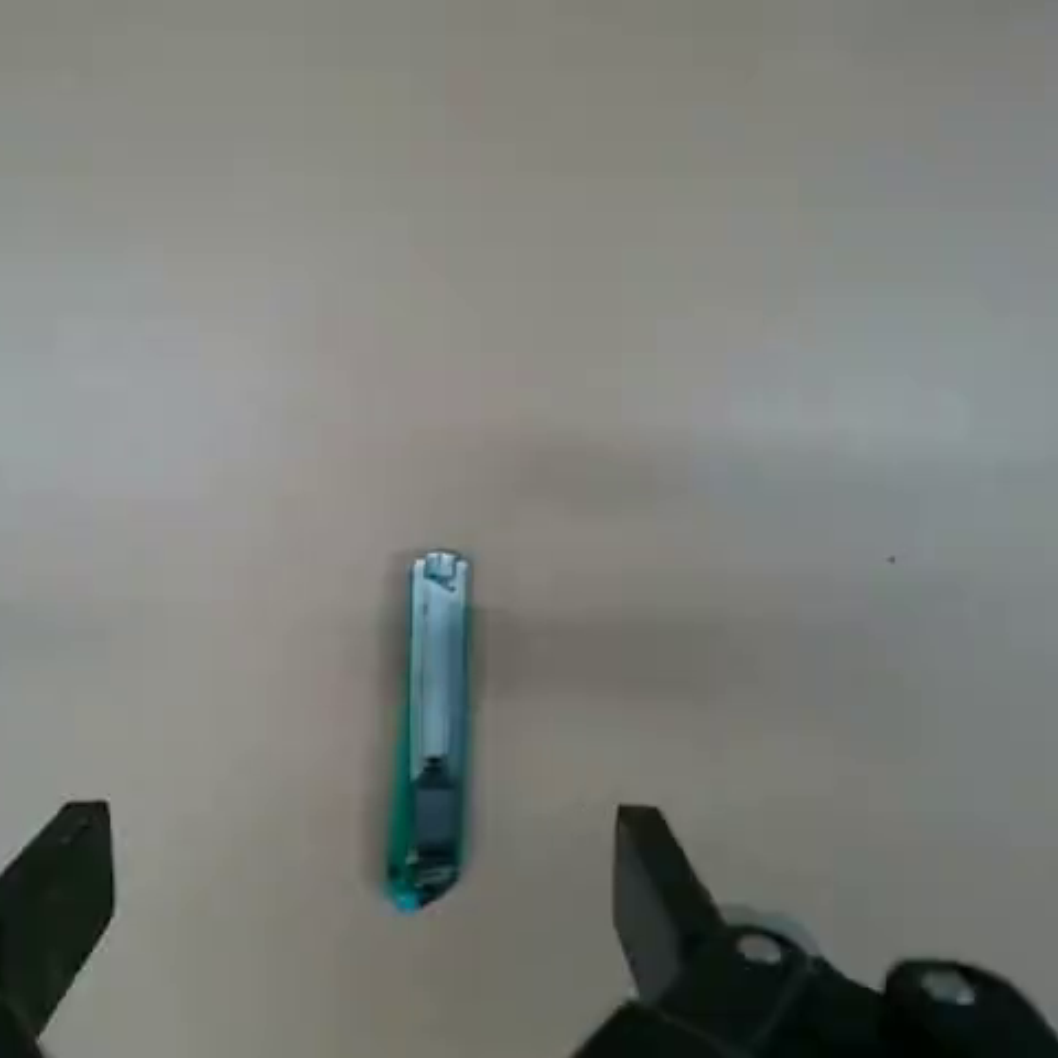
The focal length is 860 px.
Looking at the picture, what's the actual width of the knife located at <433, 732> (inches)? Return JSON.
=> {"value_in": 1.3}
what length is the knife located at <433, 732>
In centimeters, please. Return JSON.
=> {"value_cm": 16.6}
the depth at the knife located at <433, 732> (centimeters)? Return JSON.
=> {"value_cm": 38.6}
